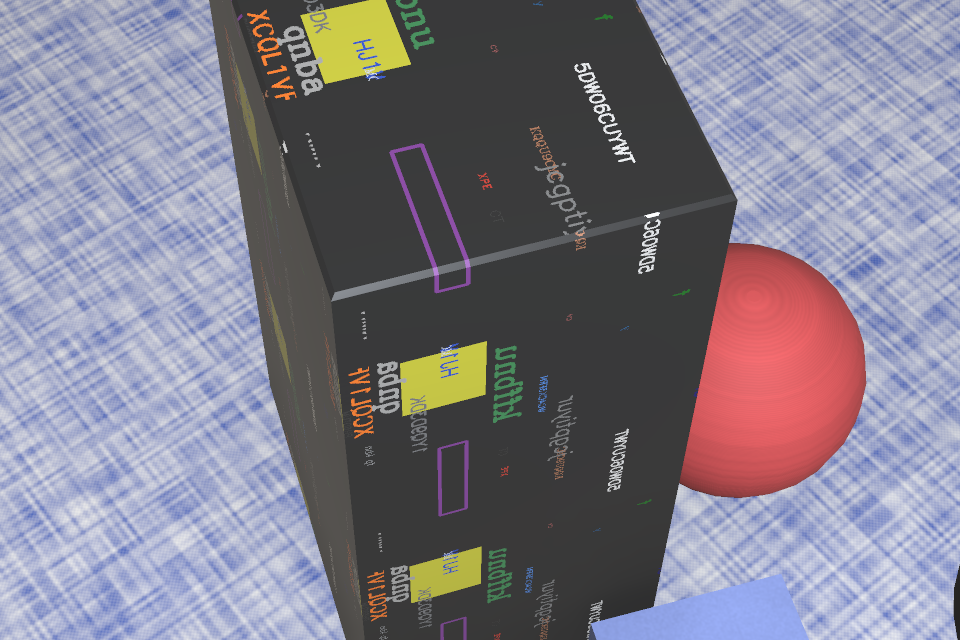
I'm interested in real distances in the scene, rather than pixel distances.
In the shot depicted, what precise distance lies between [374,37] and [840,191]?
219mm

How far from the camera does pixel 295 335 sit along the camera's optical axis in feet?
1.050

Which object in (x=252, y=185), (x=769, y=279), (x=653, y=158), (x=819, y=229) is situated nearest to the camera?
(x=653, y=158)

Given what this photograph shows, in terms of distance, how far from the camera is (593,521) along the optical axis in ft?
1.078

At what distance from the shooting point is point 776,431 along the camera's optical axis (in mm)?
374

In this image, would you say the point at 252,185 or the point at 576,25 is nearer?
the point at 576,25

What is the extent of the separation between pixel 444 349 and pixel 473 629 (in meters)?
0.101

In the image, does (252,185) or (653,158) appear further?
(252,185)

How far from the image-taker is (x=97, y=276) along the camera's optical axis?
44.7cm

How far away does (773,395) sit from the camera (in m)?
0.371

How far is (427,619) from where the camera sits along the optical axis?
34.0 cm

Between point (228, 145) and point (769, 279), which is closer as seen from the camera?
point (769, 279)

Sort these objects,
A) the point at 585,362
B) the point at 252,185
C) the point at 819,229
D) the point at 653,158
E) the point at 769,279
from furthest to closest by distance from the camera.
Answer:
the point at 819,229 > the point at 769,279 > the point at 252,185 > the point at 585,362 > the point at 653,158

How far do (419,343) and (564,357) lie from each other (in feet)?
0.090

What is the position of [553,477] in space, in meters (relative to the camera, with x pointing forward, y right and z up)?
(0.310, 0.013, -0.027)

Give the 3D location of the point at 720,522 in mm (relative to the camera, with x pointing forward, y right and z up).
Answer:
(409, 55, -46)

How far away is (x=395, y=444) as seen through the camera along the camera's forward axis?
0.933ft

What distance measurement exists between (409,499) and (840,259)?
189mm

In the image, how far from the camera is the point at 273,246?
12.54 inches

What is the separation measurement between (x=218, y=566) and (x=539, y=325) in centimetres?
15.8

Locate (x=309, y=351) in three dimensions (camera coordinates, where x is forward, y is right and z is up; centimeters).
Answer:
(30.0, -2.9, -0.5)

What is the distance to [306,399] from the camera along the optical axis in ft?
1.088

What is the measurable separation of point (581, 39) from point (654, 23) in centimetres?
22.9
